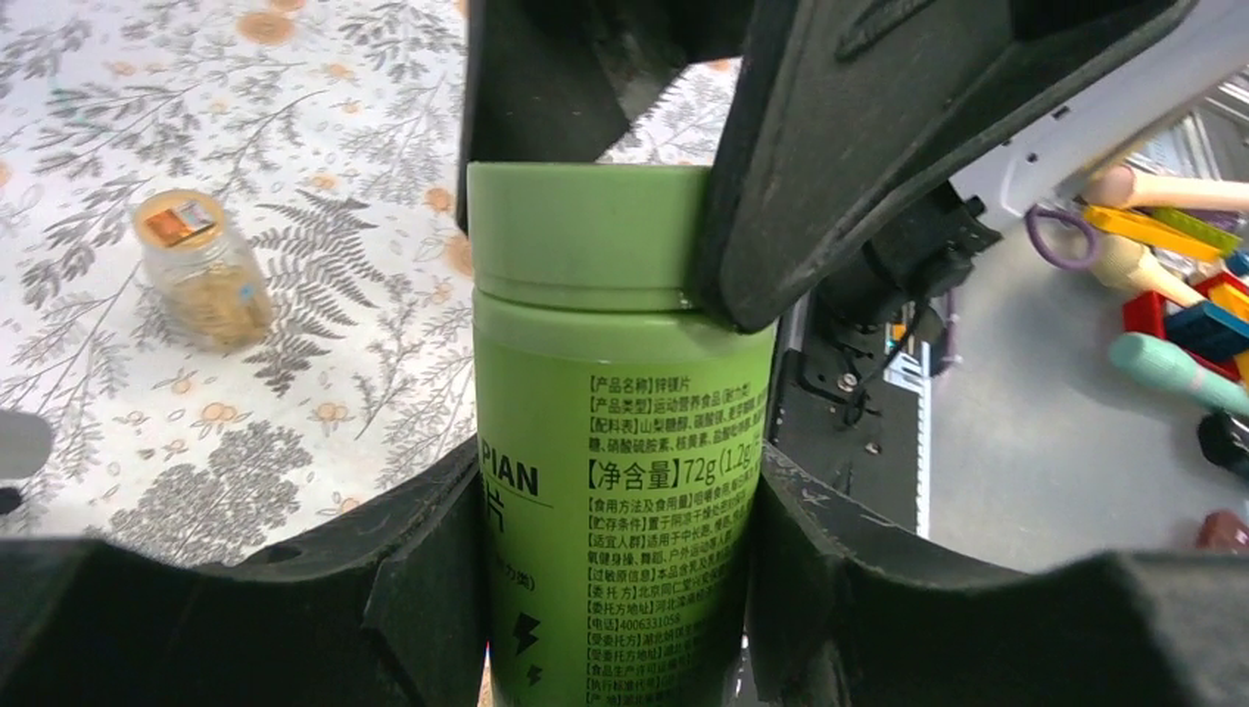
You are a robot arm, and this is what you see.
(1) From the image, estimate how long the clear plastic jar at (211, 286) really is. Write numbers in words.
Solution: ten centimetres
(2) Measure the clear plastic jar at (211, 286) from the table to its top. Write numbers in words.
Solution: ten centimetres
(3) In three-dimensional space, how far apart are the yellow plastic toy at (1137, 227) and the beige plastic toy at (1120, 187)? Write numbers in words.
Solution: seven centimetres
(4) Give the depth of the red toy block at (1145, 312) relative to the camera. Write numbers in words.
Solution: sixty-two centimetres
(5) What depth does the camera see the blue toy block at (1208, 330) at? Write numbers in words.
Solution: fifty-nine centimetres
